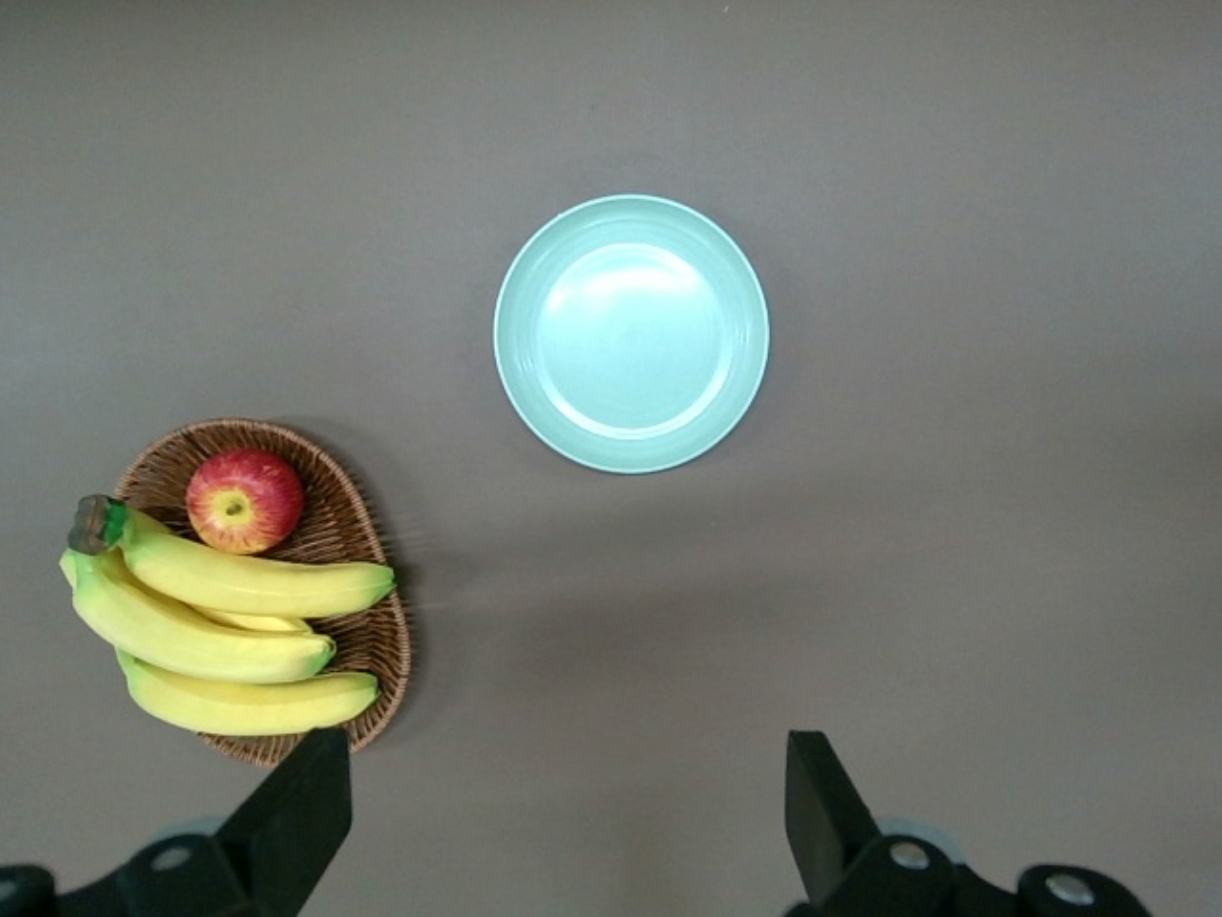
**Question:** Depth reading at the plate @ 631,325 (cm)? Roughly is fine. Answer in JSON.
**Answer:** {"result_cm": 55}

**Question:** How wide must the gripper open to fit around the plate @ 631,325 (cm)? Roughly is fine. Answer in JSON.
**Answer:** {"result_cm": 20}

